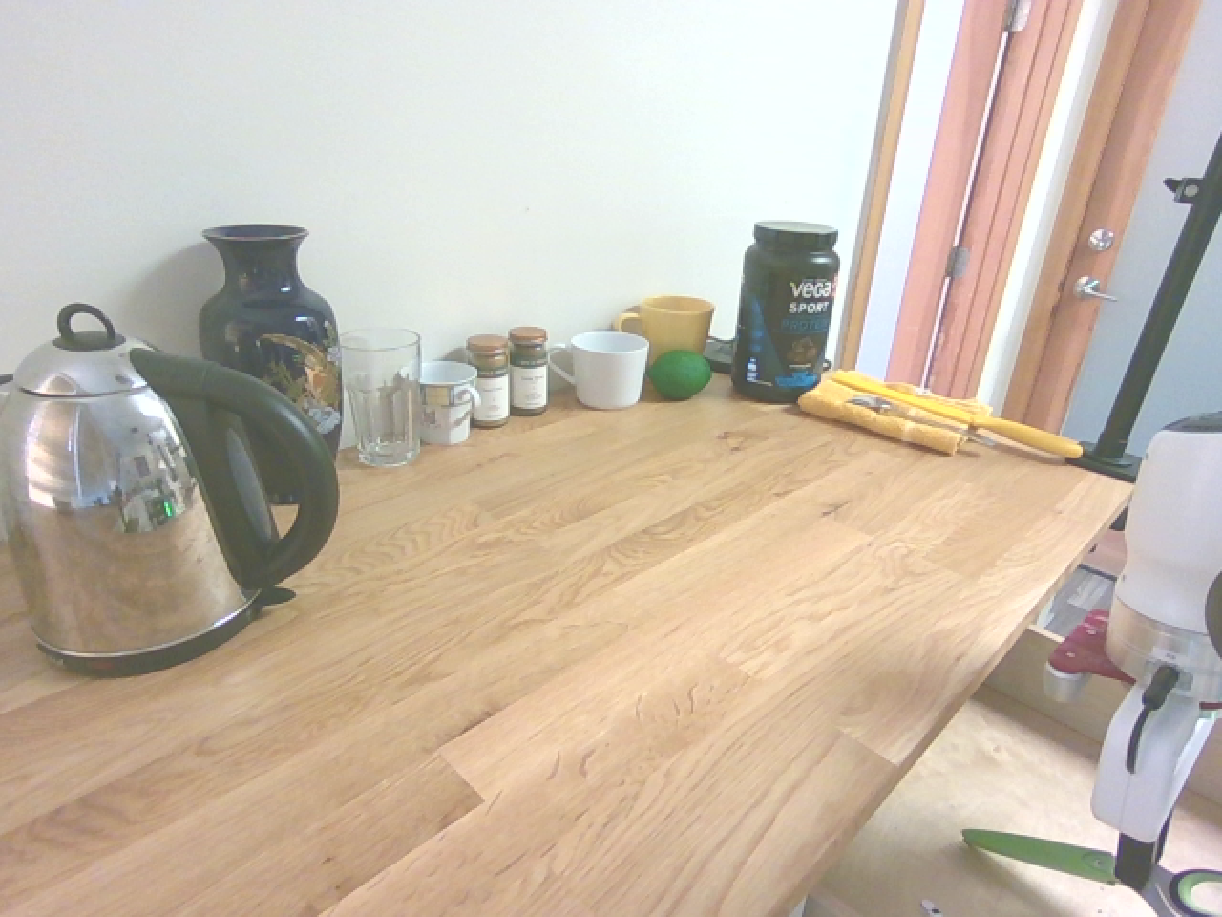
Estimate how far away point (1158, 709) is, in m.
0.44
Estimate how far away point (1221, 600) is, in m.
0.38
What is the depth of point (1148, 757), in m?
0.44
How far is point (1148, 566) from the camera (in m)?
0.47
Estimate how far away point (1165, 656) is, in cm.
46.8
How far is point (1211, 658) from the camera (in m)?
0.45
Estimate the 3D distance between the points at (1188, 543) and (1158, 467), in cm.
4.9
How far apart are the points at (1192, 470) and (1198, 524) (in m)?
0.03
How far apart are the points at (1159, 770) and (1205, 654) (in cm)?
7.8
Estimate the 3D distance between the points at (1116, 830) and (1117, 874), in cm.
13.1
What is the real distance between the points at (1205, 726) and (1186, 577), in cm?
14.5
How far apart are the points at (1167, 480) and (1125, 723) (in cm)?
15.2
